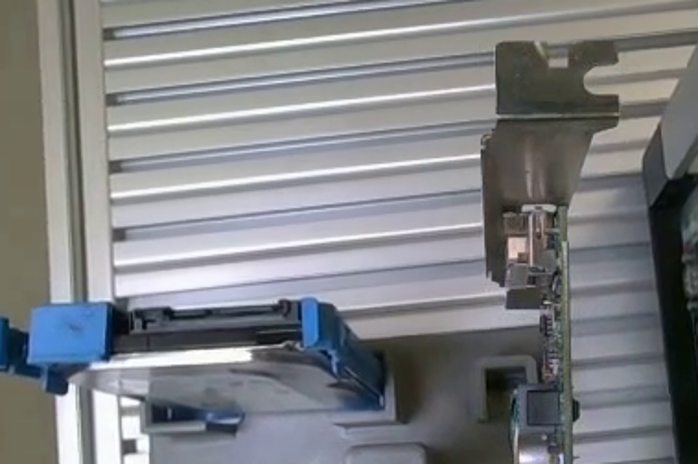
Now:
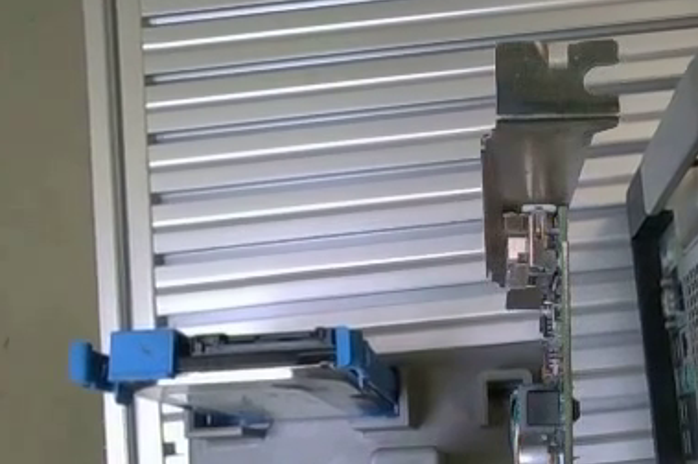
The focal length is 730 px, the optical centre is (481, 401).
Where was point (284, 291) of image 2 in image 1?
[258, 270]
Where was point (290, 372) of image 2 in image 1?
[248, 354]
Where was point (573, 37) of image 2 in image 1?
out of view
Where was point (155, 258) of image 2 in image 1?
[114, 233]
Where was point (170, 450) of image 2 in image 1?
[130, 448]
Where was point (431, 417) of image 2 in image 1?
[422, 411]
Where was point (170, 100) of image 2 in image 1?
[132, 56]
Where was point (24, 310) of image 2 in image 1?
[6, 303]
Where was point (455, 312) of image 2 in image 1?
[450, 293]
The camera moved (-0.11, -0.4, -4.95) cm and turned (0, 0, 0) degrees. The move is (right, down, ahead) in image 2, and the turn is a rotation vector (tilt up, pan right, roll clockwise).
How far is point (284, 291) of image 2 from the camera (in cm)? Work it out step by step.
Match in image 1: (258, 270)
Lens distortion: small
Corrected for the turn = (258, 270) rotated by (0, 0, 0) degrees = (258, 270)
Parallax in x = 258 − 284 = -26 px
Pixels from centre = 258 − 481 = -223 px
Depth = (focal length × move right − pixels from centre × move ahead) ÷ parallax = (730 × (-0.11) − (-223) × (-4.95)) ÷ (-26) = (-80.3 − 1103.85) ÷ (-26) = -1184.15 ÷ (-26) = 45.5 cm
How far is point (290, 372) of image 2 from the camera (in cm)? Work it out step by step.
Match in image 1: (248, 354)
Lens distortion: small
Corrected for the turn = (248, 354) rotated by (0, 0, 0) degrees = (248, 354)
Parallax in x = 248 − 290 = -42 px
Pixels from centre = 248 − 481 = -233 px
Depth = (focal length × move right − pixels from centre × move ahead) ÷ parallax = (730 × (-0.11) − (-233) × (-4.95)) ÷ (-42) = (-80.3 − 1153.35) ÷ (-42) = -1233.65 ÷ (-42) = 29.4 cm
